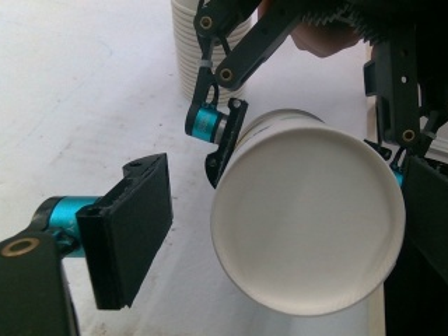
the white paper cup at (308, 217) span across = 4.8 cm
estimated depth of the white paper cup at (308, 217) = 7.7 cm
